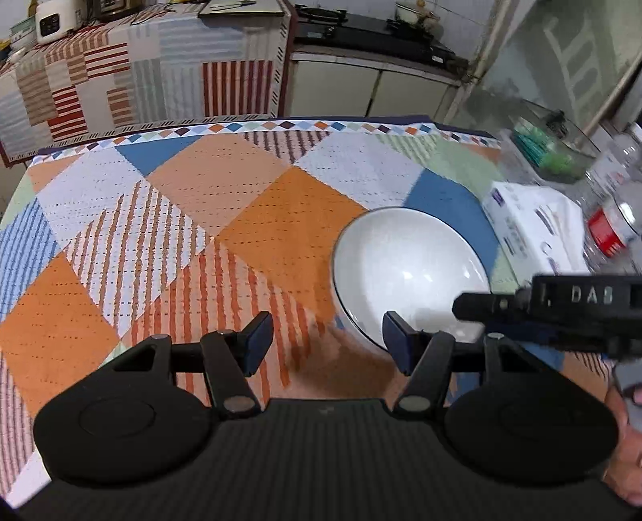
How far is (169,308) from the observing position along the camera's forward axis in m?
0.211

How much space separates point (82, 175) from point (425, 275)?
0.392m

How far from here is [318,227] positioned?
0.279 metres

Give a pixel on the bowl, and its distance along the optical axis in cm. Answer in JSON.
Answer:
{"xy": [405, 273], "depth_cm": 22.5}

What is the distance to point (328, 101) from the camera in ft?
3.598

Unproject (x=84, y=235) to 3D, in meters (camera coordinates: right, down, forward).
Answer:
(-0.240, -0.012, 0.227)

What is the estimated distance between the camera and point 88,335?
0.591 feet

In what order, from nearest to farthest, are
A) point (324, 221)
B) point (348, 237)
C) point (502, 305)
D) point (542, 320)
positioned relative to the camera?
point (542, 320) < point (502, 305) < point (348, 237) < point (324, 221)

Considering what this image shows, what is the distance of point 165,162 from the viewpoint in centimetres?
29.7

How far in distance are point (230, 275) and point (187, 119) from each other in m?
1.025

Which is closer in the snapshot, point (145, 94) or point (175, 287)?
point (175, 287)

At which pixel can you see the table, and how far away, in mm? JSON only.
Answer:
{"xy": [160, 240], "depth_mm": 242}

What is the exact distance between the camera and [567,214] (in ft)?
0.806

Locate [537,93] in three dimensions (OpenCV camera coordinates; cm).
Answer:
(62.9, -45.6, 62.5)

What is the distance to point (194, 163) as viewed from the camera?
0.991ft

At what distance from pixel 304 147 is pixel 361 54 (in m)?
0.897

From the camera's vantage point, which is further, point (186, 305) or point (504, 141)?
point (504, 141)

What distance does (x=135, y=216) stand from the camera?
25.1cm

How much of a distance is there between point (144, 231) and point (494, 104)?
1050 mm
